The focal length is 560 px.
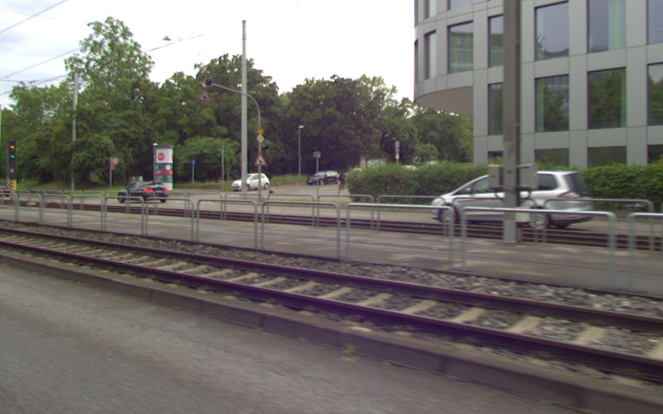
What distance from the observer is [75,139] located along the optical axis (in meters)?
54.1

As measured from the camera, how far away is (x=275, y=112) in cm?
6667

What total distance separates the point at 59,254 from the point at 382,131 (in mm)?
64112

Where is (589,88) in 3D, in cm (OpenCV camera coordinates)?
(1220, -547, 2645)

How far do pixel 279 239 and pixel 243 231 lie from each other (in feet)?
7.57

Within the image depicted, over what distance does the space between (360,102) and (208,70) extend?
61.5ft

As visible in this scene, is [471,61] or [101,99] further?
[101,99]

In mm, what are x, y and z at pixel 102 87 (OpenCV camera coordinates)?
(-27595, -14019, 66654)

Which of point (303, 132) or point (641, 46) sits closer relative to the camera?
point (641, 46)

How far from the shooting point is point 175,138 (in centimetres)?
5888

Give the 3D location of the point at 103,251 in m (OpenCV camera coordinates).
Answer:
(-4.85, 0.91, 11.96)

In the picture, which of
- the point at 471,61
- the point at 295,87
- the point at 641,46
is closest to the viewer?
the point at 641,46

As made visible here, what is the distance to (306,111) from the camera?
71.2 m

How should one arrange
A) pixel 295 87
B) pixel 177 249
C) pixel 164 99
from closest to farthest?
pixel 177 249
pixel 164 99
pixel 295 87

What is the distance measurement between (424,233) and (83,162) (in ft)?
161

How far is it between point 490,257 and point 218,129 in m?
54.5

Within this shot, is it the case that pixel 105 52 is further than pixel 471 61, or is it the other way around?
pixel 105 52

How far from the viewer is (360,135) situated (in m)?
68.8

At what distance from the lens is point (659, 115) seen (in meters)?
24.6

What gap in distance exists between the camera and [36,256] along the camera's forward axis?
371 inches

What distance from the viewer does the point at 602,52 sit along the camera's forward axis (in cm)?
2577

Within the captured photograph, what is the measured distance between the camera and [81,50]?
218ft

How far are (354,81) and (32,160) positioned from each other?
3932cm
